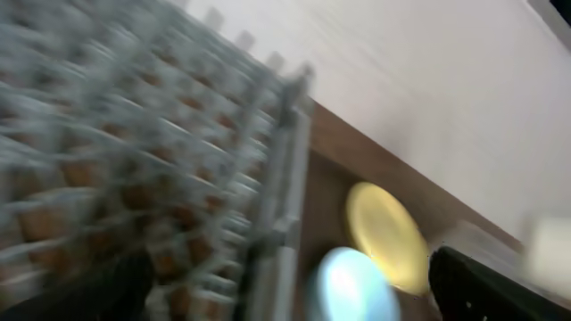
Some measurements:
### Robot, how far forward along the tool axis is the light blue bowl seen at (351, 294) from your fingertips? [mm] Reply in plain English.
Only counting the approach direction, the light blue bowl seen at (351, 294) is forward of the fingertip plane by 204 mm.

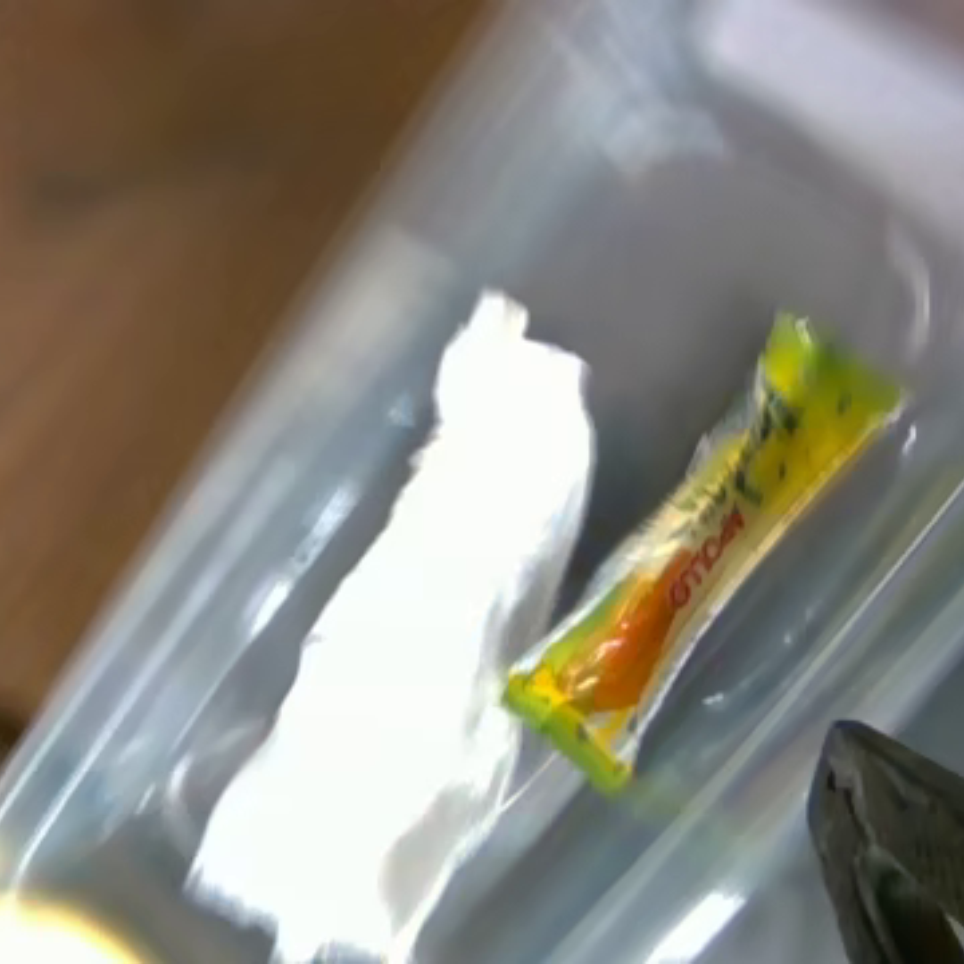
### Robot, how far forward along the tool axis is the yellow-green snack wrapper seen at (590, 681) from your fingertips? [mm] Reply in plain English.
Only counting the approach direction, the yellow-green snack wrapper seen at (590, 681) is forward of the fingertip plane by 128 mm.

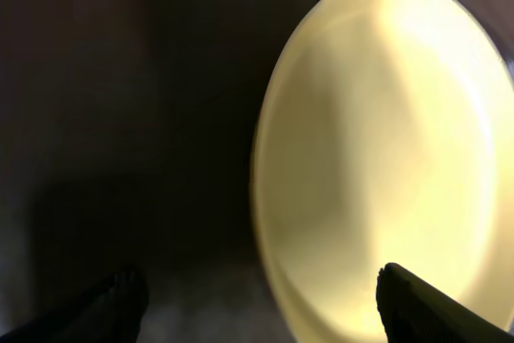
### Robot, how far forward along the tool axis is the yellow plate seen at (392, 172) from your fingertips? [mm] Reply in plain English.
Only counting the approach direction, the yellow plate seen at (392, 172) is forward of the fingertip plane by 74 mm.

